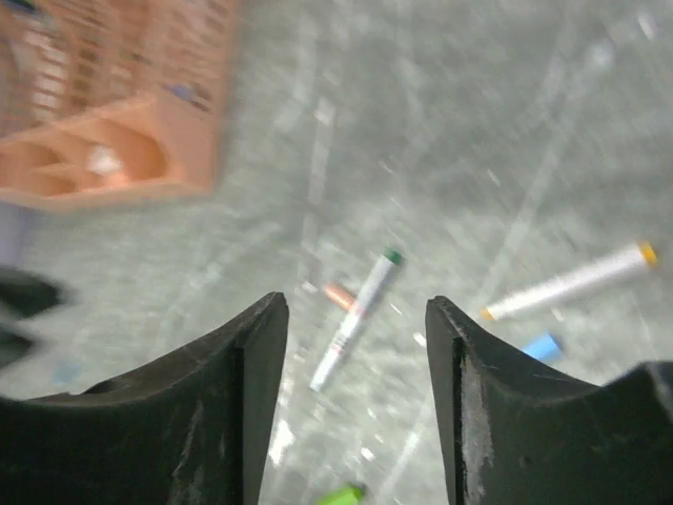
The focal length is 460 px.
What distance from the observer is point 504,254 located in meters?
0.312

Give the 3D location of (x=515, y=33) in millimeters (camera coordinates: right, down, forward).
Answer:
(139, -170, 340)

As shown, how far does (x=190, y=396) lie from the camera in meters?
0.075

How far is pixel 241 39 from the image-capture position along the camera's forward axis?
52.0cm

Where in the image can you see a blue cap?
(543, 347)

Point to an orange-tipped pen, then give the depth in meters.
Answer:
[567,284], 0.280 meters

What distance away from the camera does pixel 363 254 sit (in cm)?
37.6

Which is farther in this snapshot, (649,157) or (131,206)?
(131,206)

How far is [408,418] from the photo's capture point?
1.073 ft

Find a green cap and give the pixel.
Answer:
(343, 495)

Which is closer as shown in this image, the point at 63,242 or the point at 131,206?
the point at 131,206

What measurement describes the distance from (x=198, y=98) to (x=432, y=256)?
310 millimetres

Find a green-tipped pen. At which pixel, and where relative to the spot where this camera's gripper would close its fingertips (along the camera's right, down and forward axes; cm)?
(357,316), offset (1.0, 3.2, 20.9)

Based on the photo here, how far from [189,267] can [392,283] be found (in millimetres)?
237

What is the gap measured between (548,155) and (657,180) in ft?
0.230

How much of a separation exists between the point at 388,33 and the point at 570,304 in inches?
11.18

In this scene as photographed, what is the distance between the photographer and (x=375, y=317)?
35.8cm

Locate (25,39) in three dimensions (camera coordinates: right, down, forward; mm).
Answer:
(-378, -260, 583)

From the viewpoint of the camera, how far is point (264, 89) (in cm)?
48.2

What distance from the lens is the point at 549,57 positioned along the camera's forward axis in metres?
0.322

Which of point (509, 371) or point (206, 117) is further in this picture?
point (206, 117)
